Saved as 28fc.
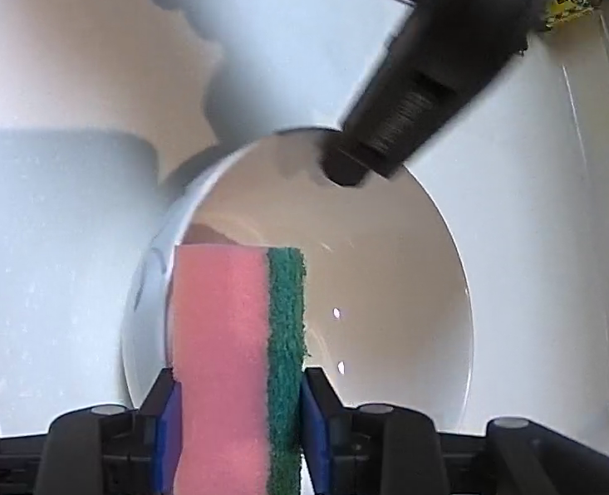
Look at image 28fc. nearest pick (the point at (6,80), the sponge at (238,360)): the sponge at (238,360)
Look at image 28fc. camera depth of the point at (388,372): 10.4 in
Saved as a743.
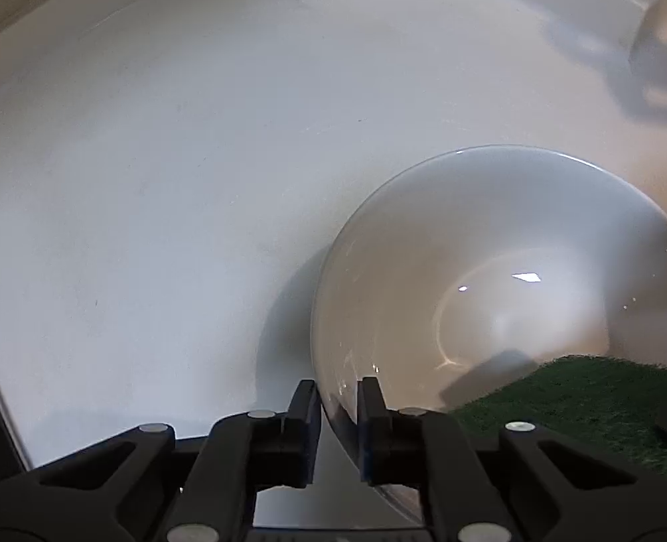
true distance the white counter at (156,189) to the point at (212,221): 1.9 in
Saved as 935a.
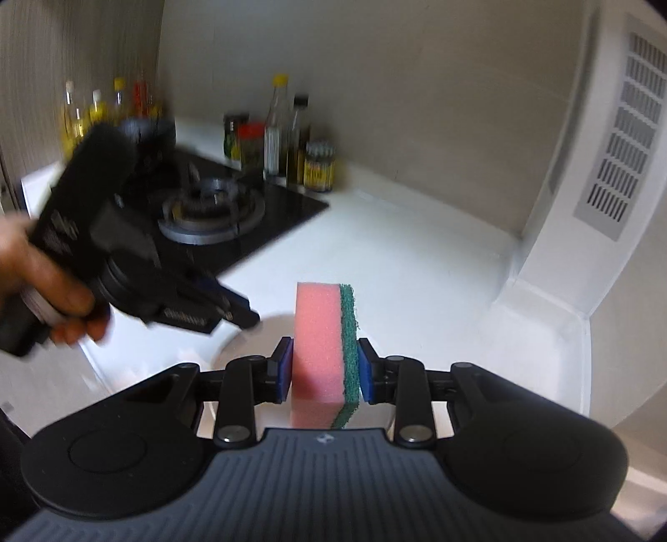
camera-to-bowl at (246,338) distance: 11.0 in
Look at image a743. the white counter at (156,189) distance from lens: 11.5 in
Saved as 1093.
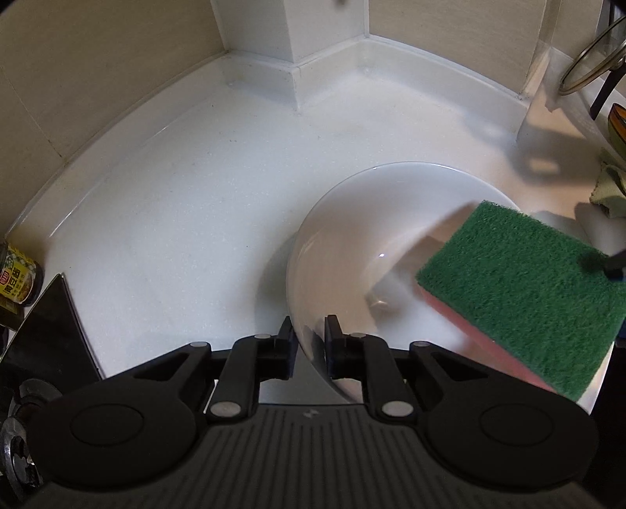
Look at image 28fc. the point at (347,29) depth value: 14.1 in
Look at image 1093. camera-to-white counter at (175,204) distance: 10.8 in
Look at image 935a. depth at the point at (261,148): 26.1 in
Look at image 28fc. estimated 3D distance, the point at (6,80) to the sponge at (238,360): 6.4 in
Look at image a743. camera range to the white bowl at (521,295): 8.0 in
